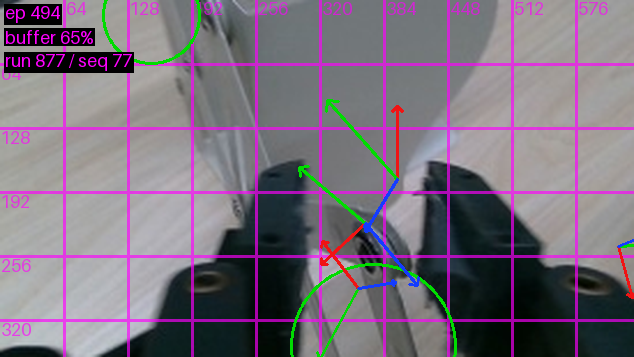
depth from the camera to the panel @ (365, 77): The panel @ (365, 77) sits about 16.8 centimetres away.
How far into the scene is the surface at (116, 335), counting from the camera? Close to 23.0 centimetres.
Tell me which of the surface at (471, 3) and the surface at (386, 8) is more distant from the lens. Farther: the surface at (471, 3)
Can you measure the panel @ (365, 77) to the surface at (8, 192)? About 22.2 centimetres.
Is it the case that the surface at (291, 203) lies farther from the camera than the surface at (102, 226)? no
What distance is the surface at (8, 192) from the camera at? That's 27.9 centimetres.
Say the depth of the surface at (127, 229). I'd say 26.5 centimetres.
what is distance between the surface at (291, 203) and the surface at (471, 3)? The distance is about 11.3 centimetres.
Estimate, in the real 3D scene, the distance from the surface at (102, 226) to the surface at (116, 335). About 6.3 centimetres, straight-line.
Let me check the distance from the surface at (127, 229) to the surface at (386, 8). That's roughly 18.6 centimetres.
